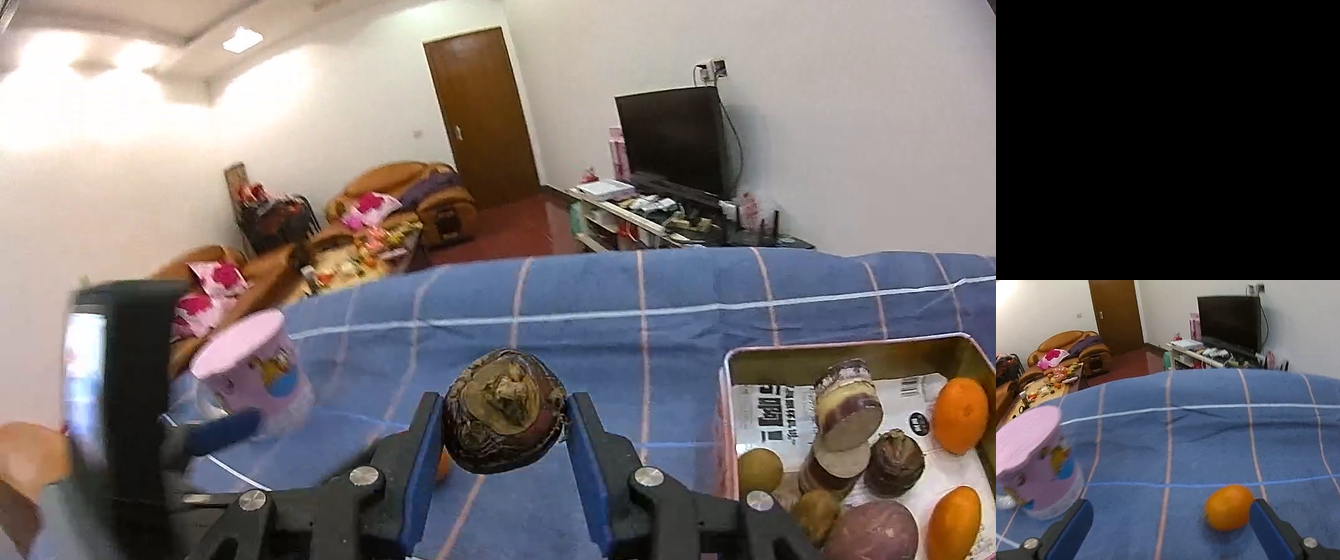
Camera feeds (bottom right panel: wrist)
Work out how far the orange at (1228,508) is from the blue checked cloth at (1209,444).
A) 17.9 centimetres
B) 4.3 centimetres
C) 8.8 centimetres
C
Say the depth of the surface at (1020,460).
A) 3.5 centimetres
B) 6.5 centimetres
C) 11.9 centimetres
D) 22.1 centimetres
C
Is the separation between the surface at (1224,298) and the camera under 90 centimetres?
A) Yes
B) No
B
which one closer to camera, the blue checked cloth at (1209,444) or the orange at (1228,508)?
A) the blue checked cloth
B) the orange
B
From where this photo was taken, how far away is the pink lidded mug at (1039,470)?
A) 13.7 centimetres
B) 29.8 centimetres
A
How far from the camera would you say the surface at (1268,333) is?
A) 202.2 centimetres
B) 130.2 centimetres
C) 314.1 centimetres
B
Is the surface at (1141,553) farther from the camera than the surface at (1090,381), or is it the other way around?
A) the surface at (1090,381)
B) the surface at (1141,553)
A
